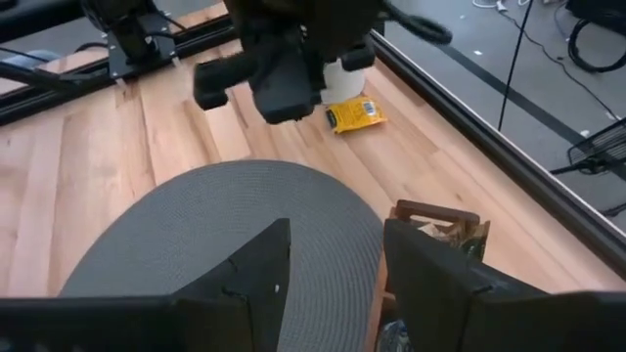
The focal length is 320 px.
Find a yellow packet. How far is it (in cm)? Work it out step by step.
Position in the image: (355, 113)
Edges: (329, 121), (377, 107)
Apparent size = √((377 − 329)² + (121 − 107)²) = 50 px
Physical size ≈ 6.9 cm
Distance = focal length × physical size ÷ apparent size = 320 × 6.9 ÷ 50 = 44.2 cm
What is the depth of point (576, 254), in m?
0.297
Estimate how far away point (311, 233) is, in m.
0.349
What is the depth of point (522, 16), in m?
1.937
